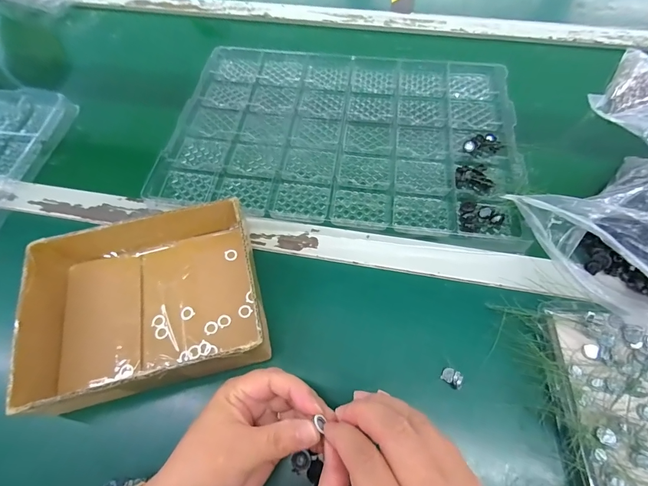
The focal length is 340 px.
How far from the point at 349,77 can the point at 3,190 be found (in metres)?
0.494

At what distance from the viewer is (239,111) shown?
494 mm

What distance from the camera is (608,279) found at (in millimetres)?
354

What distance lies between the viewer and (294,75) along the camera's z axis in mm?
530

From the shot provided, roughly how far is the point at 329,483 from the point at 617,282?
0.357 m

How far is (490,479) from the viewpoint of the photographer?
279 mm

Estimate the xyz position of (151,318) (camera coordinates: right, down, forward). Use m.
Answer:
(-0.176, 0.077, 0.344)

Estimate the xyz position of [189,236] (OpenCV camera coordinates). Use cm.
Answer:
(-15.2, -0.7, 38.1)

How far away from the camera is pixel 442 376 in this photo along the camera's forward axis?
0.312m

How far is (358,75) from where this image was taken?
0.524 meters

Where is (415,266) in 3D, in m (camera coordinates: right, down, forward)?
(0.099, 0.025, 0.365)

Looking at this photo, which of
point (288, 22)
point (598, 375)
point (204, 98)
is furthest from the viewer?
point (288, 22)

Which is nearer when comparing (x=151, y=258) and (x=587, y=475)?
(x=587, y=475)

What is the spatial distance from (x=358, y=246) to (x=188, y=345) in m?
0.202

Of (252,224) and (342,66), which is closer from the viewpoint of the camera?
(252,224)

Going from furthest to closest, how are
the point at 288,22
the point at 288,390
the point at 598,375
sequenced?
the point at 288,22 > the point at 598,375 > the point at 288,390

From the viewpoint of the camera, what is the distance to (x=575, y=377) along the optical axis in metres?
0.291

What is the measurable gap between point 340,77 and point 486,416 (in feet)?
1.585

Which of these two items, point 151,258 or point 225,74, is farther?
point 225,74

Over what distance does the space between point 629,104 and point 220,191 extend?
0.550 meters

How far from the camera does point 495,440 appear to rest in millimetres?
288

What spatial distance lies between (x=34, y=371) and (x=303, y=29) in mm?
643

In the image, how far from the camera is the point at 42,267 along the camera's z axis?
0.332m
